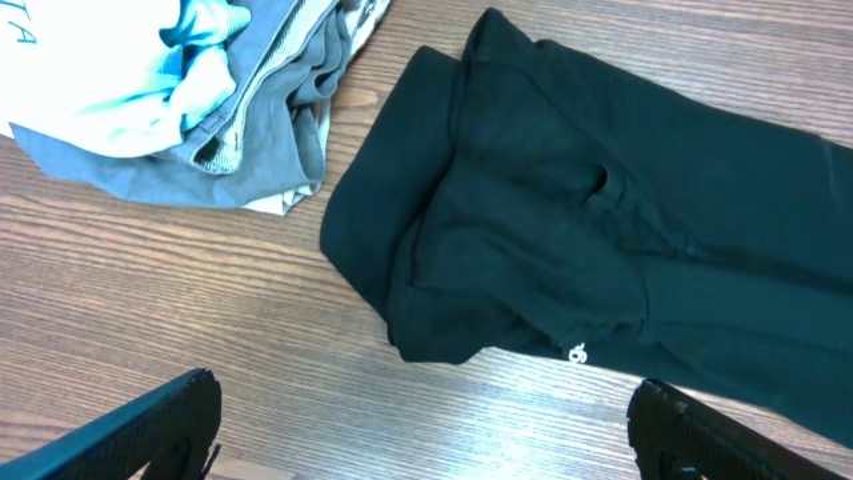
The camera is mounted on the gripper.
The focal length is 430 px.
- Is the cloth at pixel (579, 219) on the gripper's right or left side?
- right
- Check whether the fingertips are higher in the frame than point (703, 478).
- yes
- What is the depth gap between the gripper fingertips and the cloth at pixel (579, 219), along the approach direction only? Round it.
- 20 centimetres
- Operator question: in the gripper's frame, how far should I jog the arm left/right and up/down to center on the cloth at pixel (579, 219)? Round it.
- right: 10 centimetres / down: 5 centimetres
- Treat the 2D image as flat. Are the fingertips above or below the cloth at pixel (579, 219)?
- below
